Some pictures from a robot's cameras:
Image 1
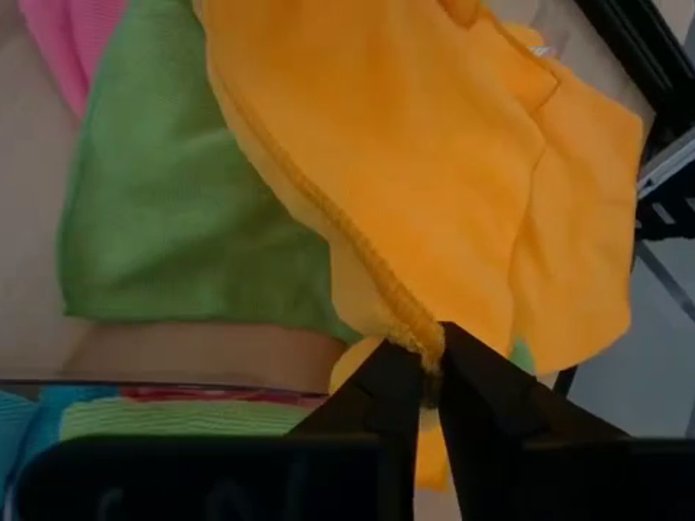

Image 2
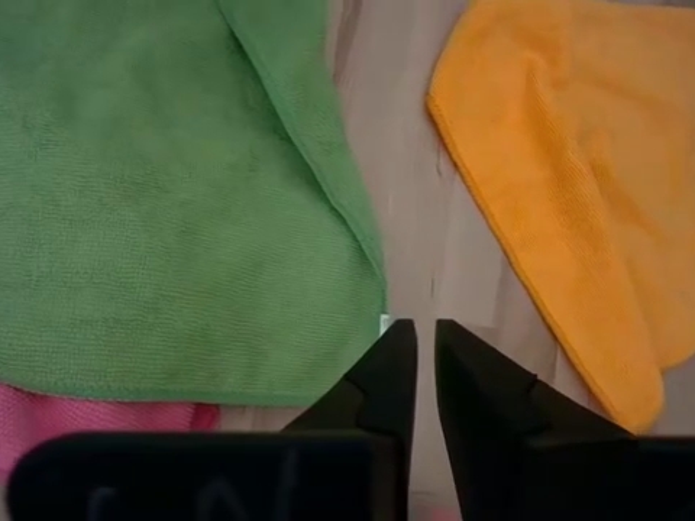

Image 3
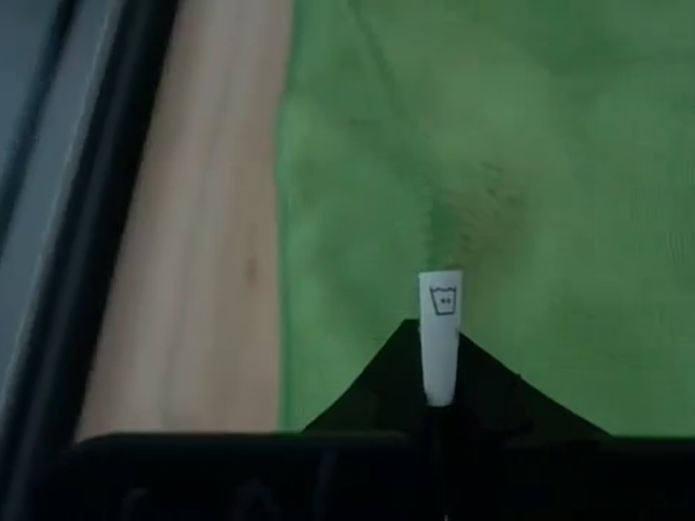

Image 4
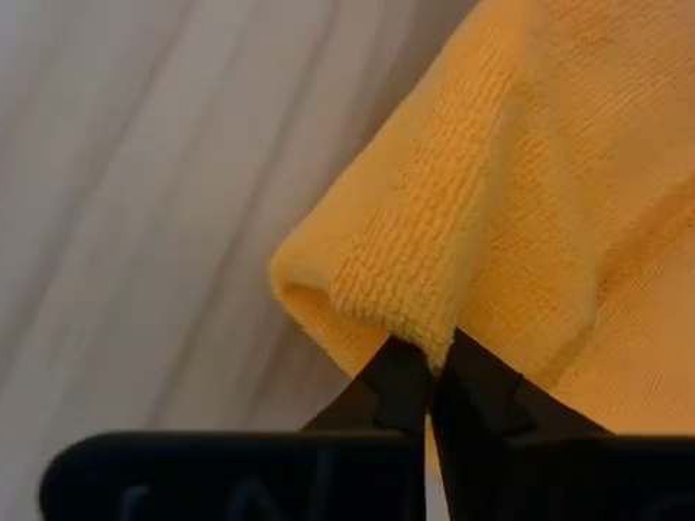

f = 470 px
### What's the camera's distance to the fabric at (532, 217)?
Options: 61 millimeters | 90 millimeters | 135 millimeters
135 millimeters

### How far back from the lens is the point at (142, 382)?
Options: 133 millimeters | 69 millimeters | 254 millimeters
133 millimeters

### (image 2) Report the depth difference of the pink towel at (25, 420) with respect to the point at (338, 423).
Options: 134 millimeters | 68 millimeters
134 millimeters

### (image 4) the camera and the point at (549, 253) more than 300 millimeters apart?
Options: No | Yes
No

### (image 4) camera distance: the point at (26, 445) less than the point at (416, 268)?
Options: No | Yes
No

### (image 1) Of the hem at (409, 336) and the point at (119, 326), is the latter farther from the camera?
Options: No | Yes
Yes

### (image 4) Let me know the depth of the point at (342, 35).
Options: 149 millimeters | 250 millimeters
149 millimeters

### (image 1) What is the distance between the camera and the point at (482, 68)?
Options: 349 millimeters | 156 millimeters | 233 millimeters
349 millimeters

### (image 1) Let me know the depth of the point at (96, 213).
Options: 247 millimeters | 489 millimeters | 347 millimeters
247 millimeters

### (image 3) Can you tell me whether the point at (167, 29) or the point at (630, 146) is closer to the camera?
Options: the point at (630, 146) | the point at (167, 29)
the point at (630, 146)

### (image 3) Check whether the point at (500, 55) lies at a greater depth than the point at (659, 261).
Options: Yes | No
Yes

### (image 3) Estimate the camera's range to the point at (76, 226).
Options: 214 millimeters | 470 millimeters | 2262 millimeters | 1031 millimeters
214 millimeters

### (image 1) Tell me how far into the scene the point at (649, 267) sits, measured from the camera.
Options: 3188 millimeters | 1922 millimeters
1922 millimeters

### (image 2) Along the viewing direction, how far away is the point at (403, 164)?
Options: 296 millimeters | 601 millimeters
296 millimeters

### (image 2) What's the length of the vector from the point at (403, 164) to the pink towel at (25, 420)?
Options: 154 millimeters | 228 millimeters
228 millimeters

